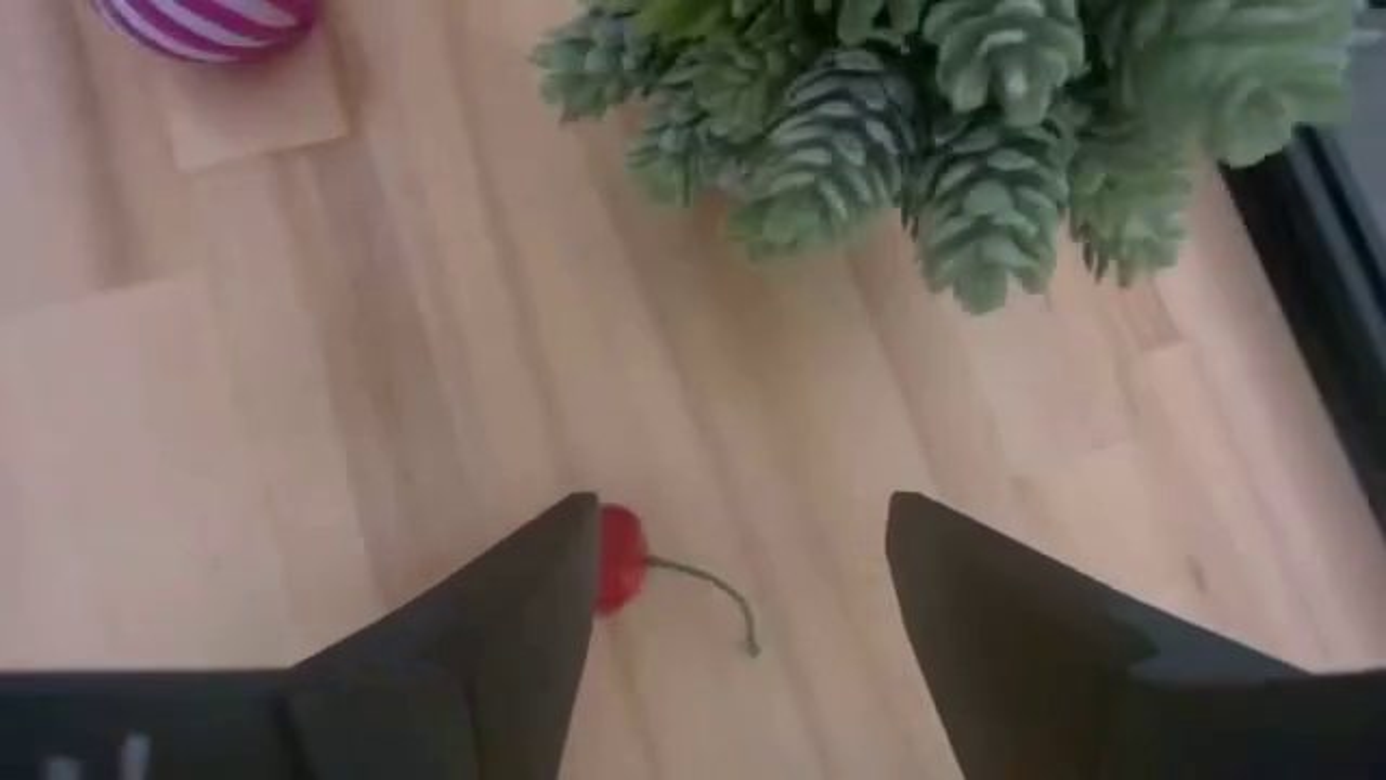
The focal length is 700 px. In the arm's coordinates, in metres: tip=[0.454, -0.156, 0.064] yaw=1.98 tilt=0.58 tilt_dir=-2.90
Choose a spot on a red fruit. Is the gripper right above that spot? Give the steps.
Red fruit: at (622, 534)
Going straight down, the gripper lands at: (697, 523)
Error right in the picture: about -0.019 m
Error up in the picture: about -0.003 m
Picture right, in the arm's axes = (cos(yaw), sin(yaw)) = (cos(1.98), sin(1.98)) = (-0.398, 0.917)
Picture up, in the arm's axes = (-sin(yaw), cos(yaw)) = (-0.917, -0.398)
Move = error right * picture right + error up * picture up = -0.019 * (-0.398, 0.917) + (-0.003) * (-0.917, -0.398) = (0.010, -0.016) m
Target = tip + move = (0.454, -0.156) + (0.010, -0.016) = (0.464, -0.172) m
Length of the move = sqrt(0.010^2 + (-0.016)^2) = 0.019 m
Lined up (within 0.02 m)? 0.019 < 0.02, so yes
